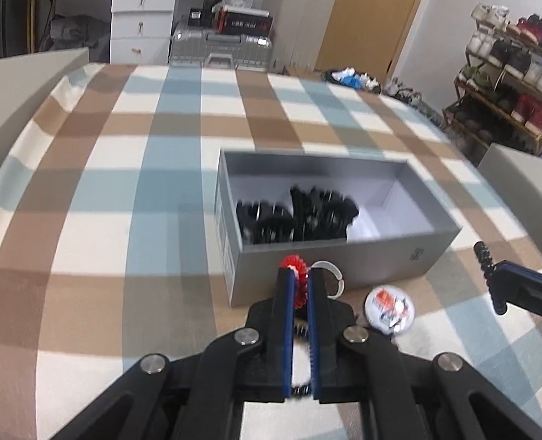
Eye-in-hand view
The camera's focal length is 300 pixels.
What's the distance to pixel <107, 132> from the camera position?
13 inches
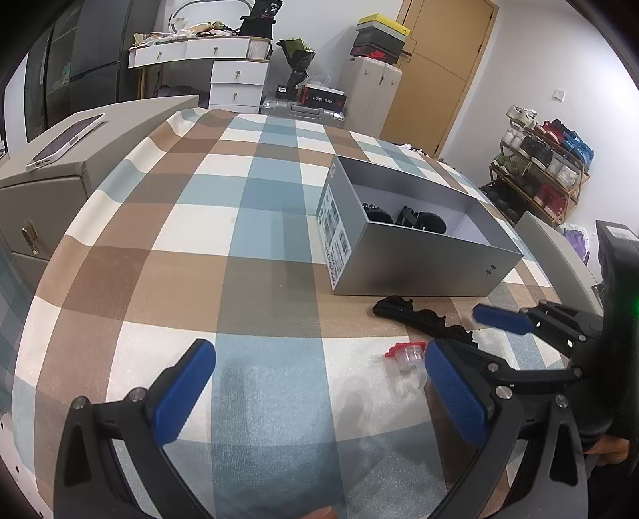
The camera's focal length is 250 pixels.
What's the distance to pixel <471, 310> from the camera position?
8 inches
